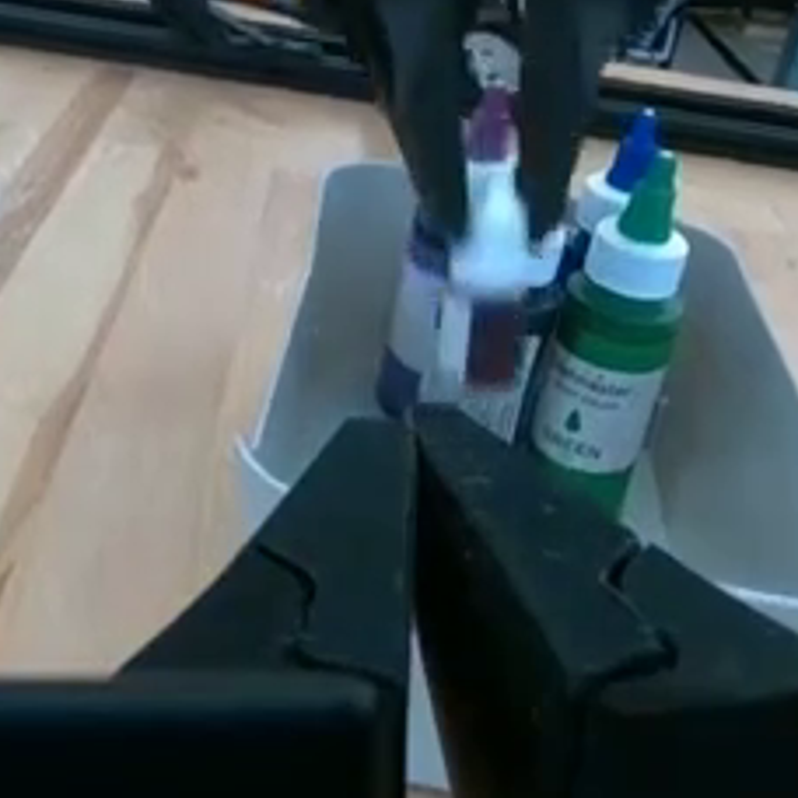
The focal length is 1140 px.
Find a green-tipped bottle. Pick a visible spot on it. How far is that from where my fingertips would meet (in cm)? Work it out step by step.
Where the fingertips would meet: pixel (405, 444), depth ≈ 10.9 cm
Green-tipped bottle: pixel (596, 400), depth ≈ 32.9 cm
Forward = object depth − fingertip depth = 32.9 − 10.9 = 22.0 cm
Right of the fingertips ≈ 7.7 cm
Down from the fingertips ≈ 2.5 cm
Total distance = √(forward² + right² + down²) = √(22.0² + 7.7² + 2.5²) = 23.4 cm
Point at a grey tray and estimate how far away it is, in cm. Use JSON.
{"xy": [736, 502], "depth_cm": 31.5}
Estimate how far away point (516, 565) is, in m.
0.07
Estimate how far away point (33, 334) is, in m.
0.42
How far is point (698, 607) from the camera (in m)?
0.07
